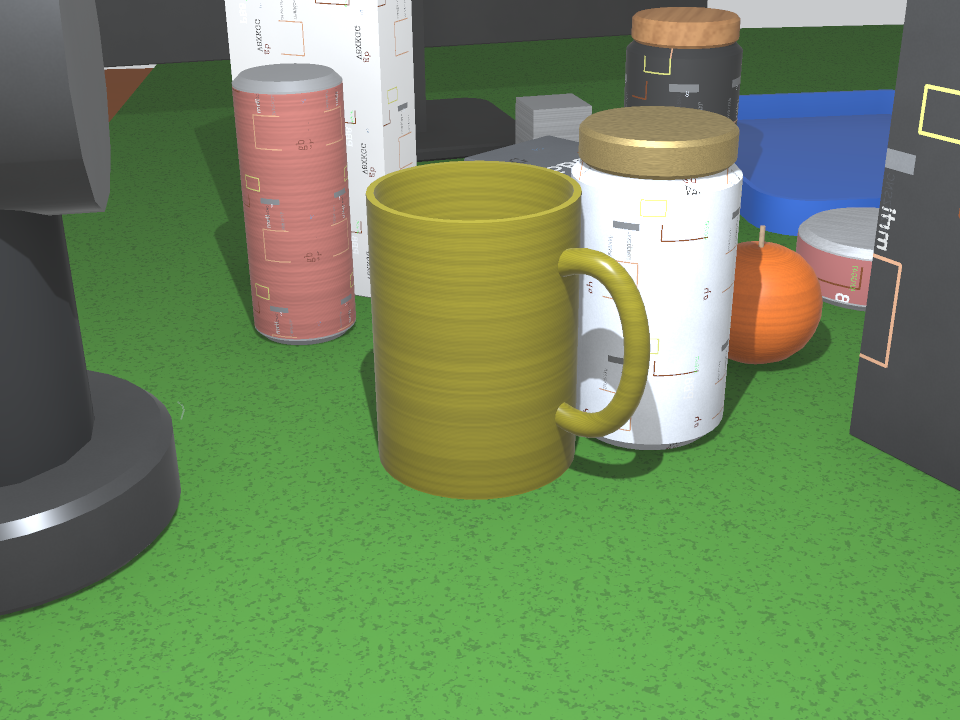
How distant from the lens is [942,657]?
15.15 inches

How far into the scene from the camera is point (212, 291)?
2.248 feet

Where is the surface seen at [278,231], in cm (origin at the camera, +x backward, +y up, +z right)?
(-58.6, 6.3, -9.8)

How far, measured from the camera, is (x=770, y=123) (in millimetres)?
1022

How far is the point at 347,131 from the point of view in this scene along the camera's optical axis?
0.637 metres

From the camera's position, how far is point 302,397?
56.0 cm

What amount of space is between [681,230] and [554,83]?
0.764 meters

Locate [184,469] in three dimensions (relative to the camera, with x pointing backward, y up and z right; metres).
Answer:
(-0.500, -0.046, -0.123)

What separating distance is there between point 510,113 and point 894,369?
2.116 ft

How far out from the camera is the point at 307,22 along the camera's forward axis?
0.622 m

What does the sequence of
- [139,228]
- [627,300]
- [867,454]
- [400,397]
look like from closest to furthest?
[627,300]
[400,397]
[867,454]
[139,228]

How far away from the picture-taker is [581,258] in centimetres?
44.4

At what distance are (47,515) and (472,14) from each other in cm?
67.9

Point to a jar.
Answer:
(673, 256)

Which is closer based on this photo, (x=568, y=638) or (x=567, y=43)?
(x=568, y=638)

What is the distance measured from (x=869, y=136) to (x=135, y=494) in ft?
2.431

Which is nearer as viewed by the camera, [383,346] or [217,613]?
[217,613]

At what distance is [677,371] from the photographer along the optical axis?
0.490 m
